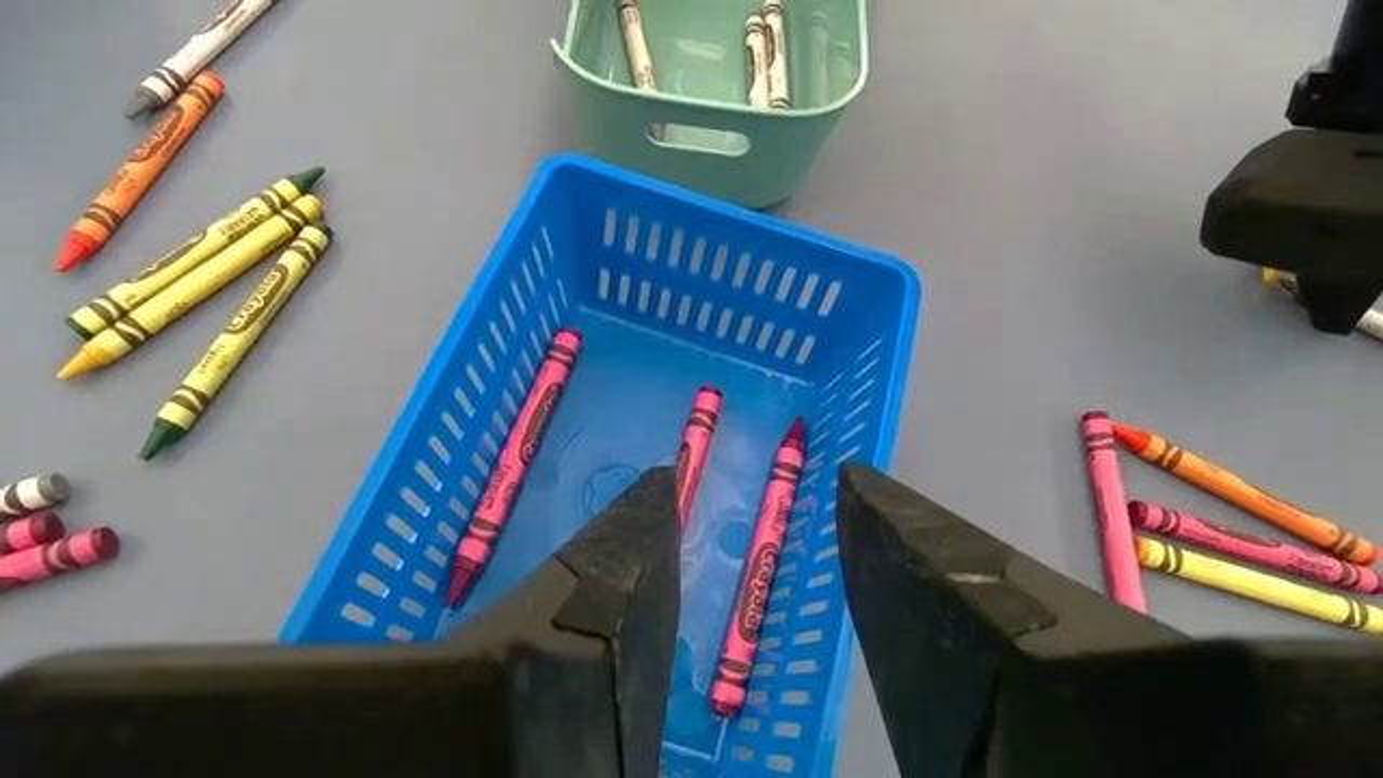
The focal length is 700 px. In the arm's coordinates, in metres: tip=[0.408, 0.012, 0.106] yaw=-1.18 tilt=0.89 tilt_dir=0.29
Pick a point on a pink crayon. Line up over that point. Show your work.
Pink crayon: pixel (554, 370)
Spot straight below the gripper: (685, 636)
Error right in the picture ≈ -0.043 m
Error up in the picture ≈ 0.077 m
Picture right, in the arm's axes = (cos(yaw), sin(yaw)) = (cos(-1.18), sin(-1.18)) = (0.381, -0.925)
Picture up, in the arm's axes = (-sin(yaw), cos(yaw)) = (0.925, 0.381)
Move = error right × picture right + error up × picture up = -0.043 × (0.381, -0.925) + 0.077 × (0.925, 0.381) = (0.055, 0.069) m
Target = tip + move = (0.408, 0.012) + (0.055, 0.069) = (0.463, 0.081) m
Length of the move = √(0.055² + 0.069²) = 0.088 m
Lined up before moving (within 0.02 m)? 0.088 ≥ 0.02, so no
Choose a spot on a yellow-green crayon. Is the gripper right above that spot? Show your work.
Yellow-green crayon: pixel (219, 271)
Spot straight below the gripper: (685, 636)
Error right in the picture ≈ -0.153 m
Error up in the picture ≈ 0.107 m
Picture right, in the arm's axes = (cos(yaw), sin(yaw)) = (cos(-1.18), sin(-1.18)) = (0.381, -0.925)
Picture up, in the arm's axes = (-sin(yaw), cos(yaw)) = (0.925, 0.381)
Move = error right × picture right + error up × picture up = -0.153 × (0.381, -0.925) + 0.107 × (0.925, 0.381) = (0.041, 0.182) m
Target = tip + move = (0.408, 0.012) + (0.041, 0.182) = (0.449, 0.194) m
Length of the move = √(0.041² + 0.182²) = 0.187 m
Lined up (within 0.02 m)? 0.187 ≥ 0.02, so no
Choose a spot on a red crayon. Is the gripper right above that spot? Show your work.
Red crayon: pixel (89, 550)
Spot straight below the gripper: (685, 636)
Error right in the picture ≈ -0.160 m
Error up in the picture ≈ 0.017 m
Picture right, in the arm's axes = (cos(yaw), sin(yaw)) = (cos(-1.18), sin(-1.18)) = (0.381, -0.925)
Picture up, in the arm's axes = (-sin(yaw), cos(yaw)) = (0.925, 0.381)
Move = error right × picture right + error up × picture up = -0.160 × (0.381, -0.925) + 0.017 × (0.925, 0.381) = (-0.045, 0.154) m
Target = tip + move = (0.408, 0.012) + (-0.045, 0.154) = (0.363, 0.166) m
Length of the move = √((-0.045)² + 0.154²) = 0.160 m
Lined up (within 0.02 m)? 0.160 ≥ 0.02, so no
